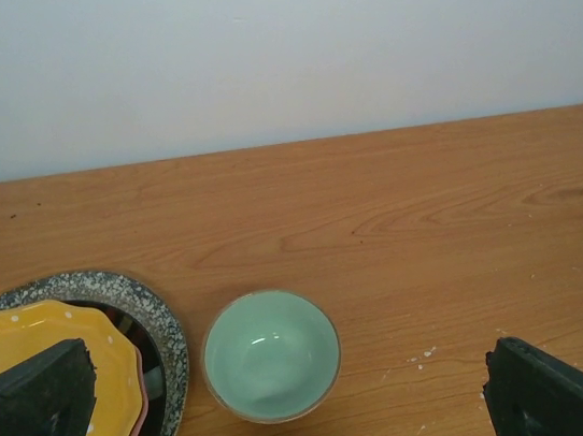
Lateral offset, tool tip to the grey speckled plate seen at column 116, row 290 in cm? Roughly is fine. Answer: left 19
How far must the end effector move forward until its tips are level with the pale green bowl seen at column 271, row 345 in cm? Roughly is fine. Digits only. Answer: 24
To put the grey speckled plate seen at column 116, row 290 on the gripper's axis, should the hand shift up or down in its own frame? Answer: down
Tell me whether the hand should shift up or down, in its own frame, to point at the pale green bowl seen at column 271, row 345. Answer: down
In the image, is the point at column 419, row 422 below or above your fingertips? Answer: below
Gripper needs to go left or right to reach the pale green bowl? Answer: left
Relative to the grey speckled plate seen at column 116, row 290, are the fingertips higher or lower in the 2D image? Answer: lower
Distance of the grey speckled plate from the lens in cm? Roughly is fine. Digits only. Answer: 46
